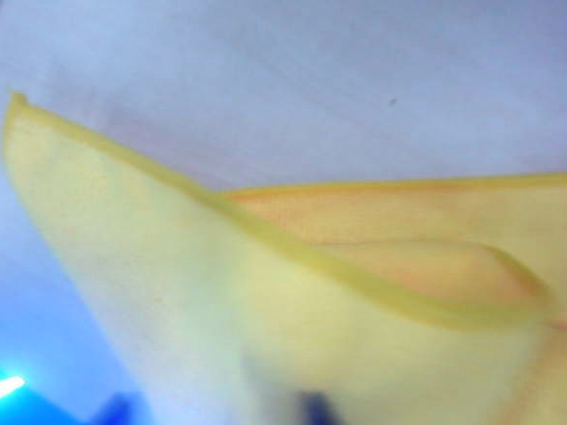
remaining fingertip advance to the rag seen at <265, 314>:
2.8in
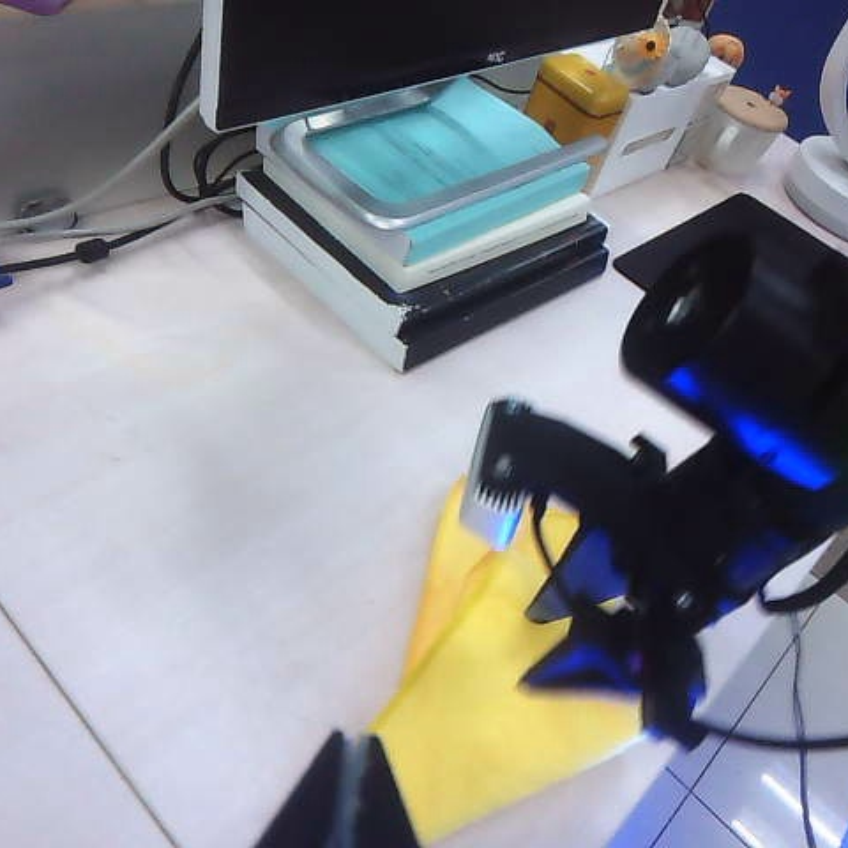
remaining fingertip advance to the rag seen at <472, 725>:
9.3in
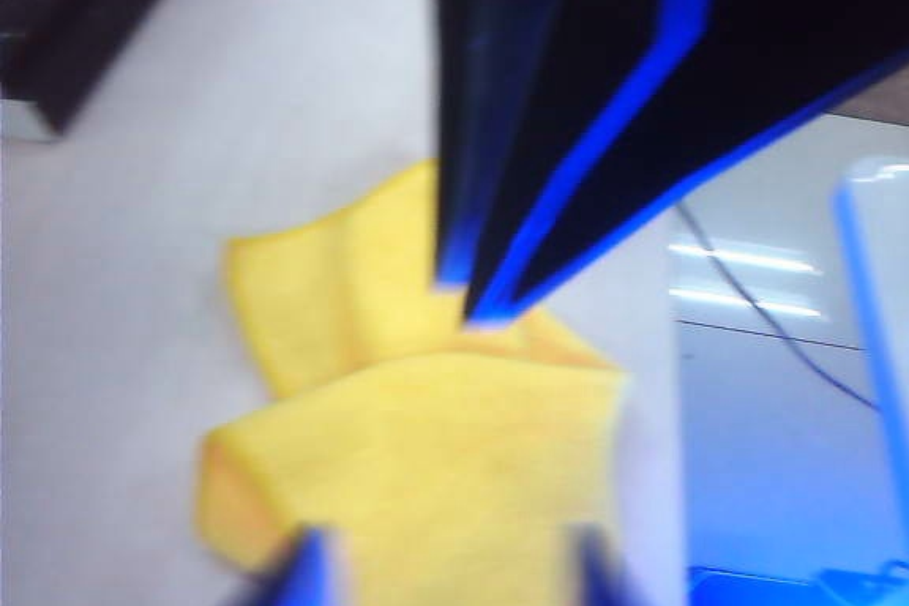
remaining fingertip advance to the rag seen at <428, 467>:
4.9in
